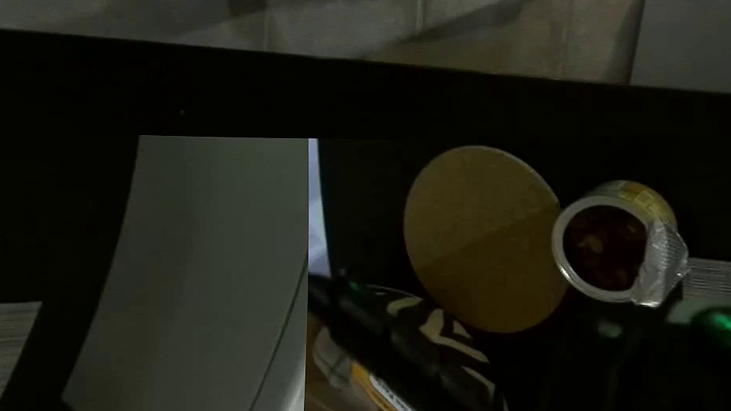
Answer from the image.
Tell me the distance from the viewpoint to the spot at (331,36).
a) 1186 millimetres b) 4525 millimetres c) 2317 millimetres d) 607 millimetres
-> a
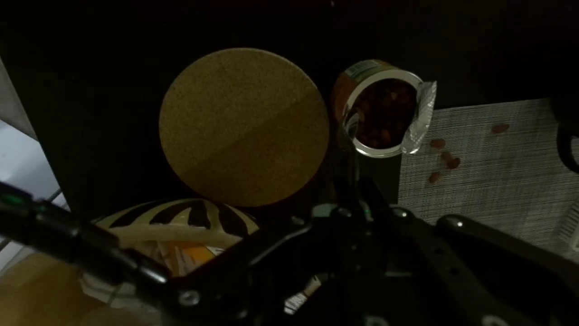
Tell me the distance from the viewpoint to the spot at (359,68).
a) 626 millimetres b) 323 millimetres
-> b
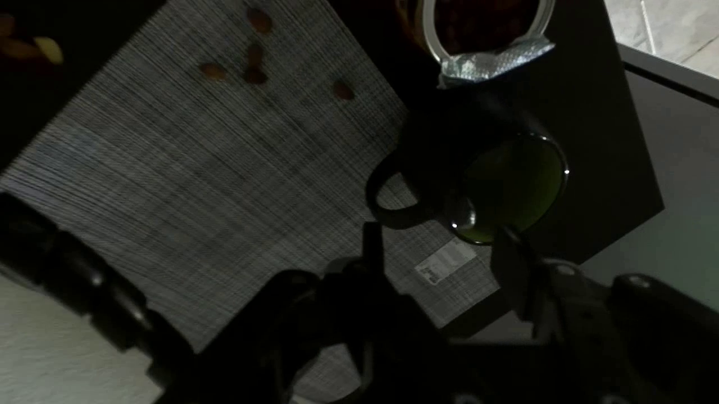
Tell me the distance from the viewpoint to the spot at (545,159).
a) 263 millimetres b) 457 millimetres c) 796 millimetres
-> a
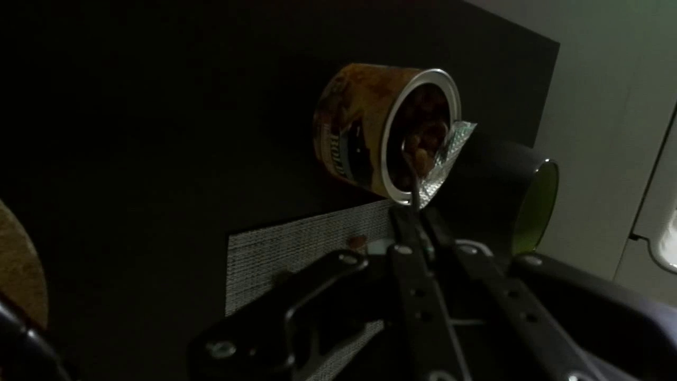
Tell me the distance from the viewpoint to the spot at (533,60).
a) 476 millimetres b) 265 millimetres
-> a
